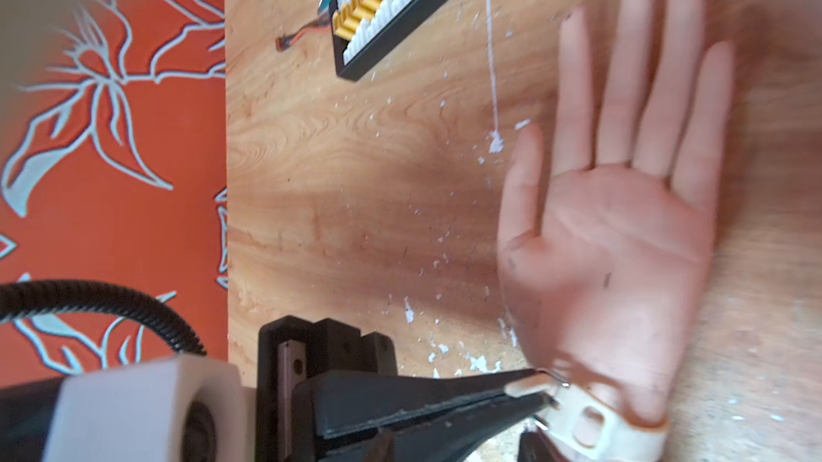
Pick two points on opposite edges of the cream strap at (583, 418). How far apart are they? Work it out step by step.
Physical size ≈ 2.2 cm
Endpoints: (572, 448), (593, 395)
Size in the image = √((593 - 572)² + (448 - 395)²) = 57 px
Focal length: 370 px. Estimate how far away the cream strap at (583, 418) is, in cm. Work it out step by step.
Distance = focal length × physical size / size in the image = 370 × 2.2 / 57 = 14.3 cm
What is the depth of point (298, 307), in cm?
43.8
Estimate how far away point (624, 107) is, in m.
0.162
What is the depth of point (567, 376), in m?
0.155
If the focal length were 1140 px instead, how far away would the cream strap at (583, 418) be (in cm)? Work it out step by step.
Distance = focal length × physical size / size in the image = 1140 × 2.2 / 57 = 44.0 cm
